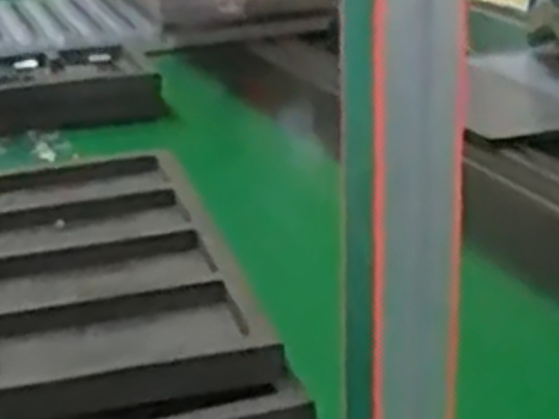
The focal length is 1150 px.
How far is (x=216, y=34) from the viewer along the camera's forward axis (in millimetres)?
1964

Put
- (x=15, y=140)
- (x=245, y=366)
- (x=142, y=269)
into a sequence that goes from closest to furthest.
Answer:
(x=245, y=366)
(x=142, y=269)
(x=15, y=140)

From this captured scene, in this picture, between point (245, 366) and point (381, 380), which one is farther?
point (245, 366)

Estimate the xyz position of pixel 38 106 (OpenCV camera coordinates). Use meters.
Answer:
(-0.312, -0.133, 1.479)

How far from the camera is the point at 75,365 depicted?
31.72 inches

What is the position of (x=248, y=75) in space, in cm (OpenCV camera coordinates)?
(-5.5, -23.9, 204.9)

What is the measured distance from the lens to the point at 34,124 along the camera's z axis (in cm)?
145.5

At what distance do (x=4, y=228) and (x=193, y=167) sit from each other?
1116 mm

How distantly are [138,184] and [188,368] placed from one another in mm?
393

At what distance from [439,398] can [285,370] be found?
0.209 metres

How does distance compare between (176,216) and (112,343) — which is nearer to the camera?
(112,343)

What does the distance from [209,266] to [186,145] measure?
3.864 feet

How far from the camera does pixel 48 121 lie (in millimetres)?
1467

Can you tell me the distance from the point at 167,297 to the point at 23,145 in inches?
24.09

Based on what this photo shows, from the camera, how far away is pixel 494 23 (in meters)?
2.114

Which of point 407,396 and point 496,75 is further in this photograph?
point 496,75

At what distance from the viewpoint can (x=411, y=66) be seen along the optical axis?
0.525 m

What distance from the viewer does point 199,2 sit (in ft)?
6.508

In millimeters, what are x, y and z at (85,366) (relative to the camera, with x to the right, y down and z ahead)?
(-136, 111, 805)

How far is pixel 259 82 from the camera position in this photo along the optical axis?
2.070 m

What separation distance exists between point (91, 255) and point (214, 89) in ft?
3.559

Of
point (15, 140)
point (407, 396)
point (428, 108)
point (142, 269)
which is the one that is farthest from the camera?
point (15, 140)

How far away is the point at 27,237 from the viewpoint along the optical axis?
3.428ft
